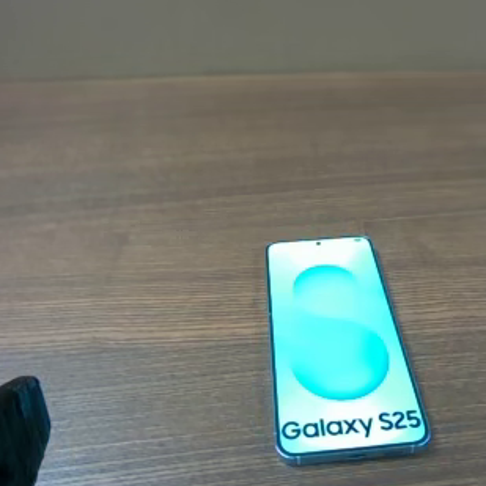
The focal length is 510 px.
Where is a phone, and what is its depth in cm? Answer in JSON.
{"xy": [349, 409], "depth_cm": 23.6}
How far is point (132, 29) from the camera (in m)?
0.542
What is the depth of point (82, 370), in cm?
26.2
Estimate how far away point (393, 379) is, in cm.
24.8
